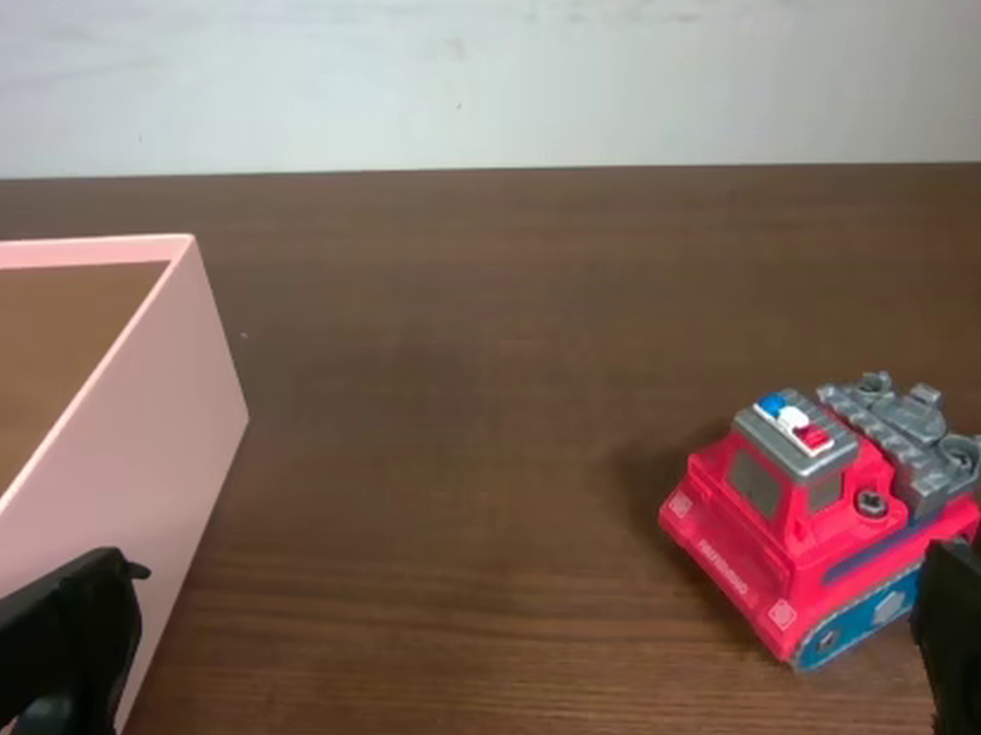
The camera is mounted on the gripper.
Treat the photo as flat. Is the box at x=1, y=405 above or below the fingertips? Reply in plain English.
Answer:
The box at x=1, y=405 appears above the fingertips in the photo.
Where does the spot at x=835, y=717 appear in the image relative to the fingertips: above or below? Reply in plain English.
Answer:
The spot at x=835, y=717 appears below the fingertips in the image.
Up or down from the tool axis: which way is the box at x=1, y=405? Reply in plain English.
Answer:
You'd move down.
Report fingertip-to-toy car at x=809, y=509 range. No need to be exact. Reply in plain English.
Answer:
Looks like 17 centimetres.
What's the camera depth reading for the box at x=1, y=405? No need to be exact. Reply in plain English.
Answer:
I'd estimate 37 centimetres.
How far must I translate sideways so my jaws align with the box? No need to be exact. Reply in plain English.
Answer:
It comes to 25 centimetres to the left.
